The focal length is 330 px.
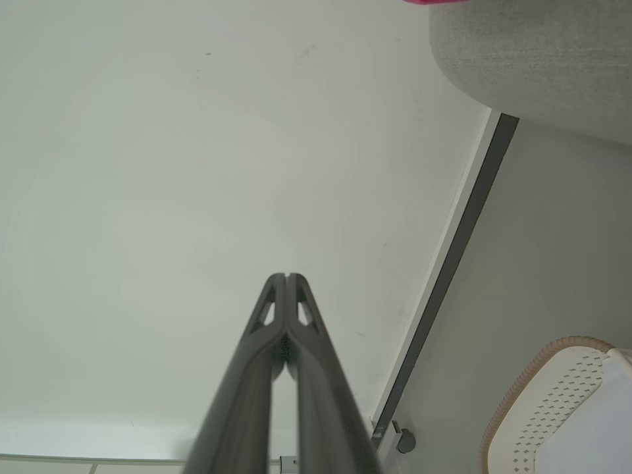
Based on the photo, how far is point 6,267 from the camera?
2.120 feet

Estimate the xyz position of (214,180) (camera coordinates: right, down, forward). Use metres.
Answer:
(-0.204, -0.112, 0.635)

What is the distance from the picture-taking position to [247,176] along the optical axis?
64.0 centimetres

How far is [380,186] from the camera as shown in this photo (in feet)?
2.251

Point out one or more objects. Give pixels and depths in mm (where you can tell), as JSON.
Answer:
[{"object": "red clothing", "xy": [433, 0]}, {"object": "seat", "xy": [581, 58], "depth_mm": 200}]

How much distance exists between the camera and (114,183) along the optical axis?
1.997ft

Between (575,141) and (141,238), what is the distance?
0.824 m

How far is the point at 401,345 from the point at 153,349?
0.680 m

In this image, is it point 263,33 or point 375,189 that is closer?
point 263,33

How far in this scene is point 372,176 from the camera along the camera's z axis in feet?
2.211

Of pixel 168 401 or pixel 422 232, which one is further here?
pixel 168 401

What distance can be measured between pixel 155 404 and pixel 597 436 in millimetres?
1016

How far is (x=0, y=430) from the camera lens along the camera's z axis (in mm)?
871

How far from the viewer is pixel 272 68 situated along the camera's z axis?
0.566 meters

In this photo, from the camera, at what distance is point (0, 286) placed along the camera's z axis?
66.4 centimetres

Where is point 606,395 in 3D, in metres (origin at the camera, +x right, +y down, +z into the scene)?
(0.368, 0.200, 0.402)

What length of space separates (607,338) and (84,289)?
0.990 meters

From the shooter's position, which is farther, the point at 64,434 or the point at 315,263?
the point at 64,434
